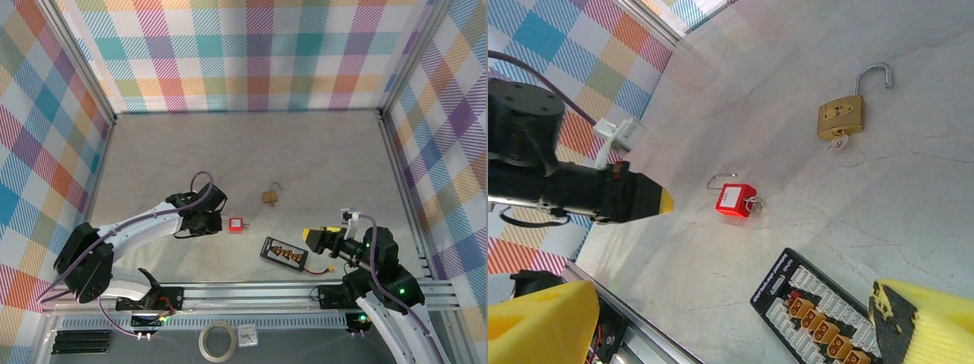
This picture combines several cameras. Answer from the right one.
Depth reading at the brass padlock at (841, 115)?
about 31.2 centimetres
How far from the spot at pixel (784, 87) is the brass padlock at (841, 115)?
about 14.1 centimetres
What's the distance from my viewpoint to the spot at pixel (660, 206)?
about 36.6 centimetres
